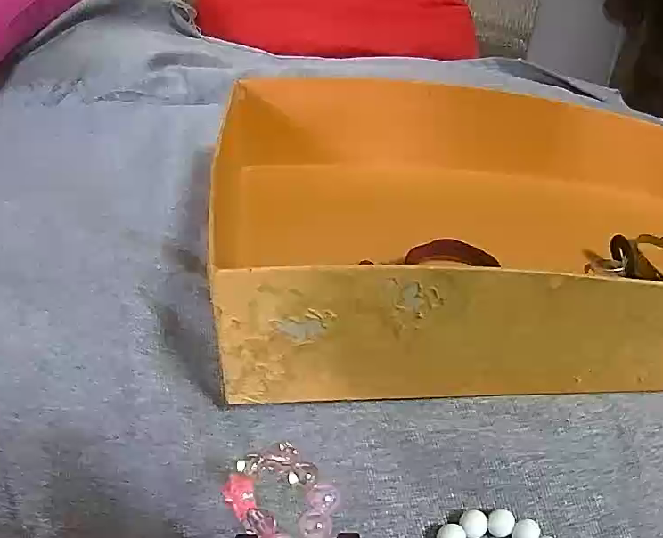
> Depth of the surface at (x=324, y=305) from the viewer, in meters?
That's 0.170 meters.
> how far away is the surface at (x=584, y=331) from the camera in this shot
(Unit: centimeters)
Roughly 18.6 centimeters.
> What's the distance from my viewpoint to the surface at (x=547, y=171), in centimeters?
It's 36.7 centimeters away.
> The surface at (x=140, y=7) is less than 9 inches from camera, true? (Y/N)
N
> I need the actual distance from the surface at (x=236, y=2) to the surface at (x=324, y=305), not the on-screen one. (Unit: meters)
Just about 0.657 meters.
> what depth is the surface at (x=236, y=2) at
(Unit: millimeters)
686 millimeters or so.
